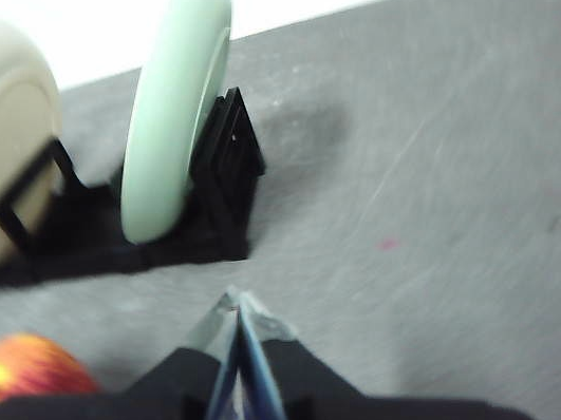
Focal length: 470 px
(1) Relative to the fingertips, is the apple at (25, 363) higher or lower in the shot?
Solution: In the shot, the apple at (25, 363) appears lower than the fingertips.
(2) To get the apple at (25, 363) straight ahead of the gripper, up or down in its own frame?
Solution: Move down.
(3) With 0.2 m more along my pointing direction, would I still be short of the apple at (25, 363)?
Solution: no
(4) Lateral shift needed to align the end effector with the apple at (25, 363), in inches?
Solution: Something like 3.9 in to the left.
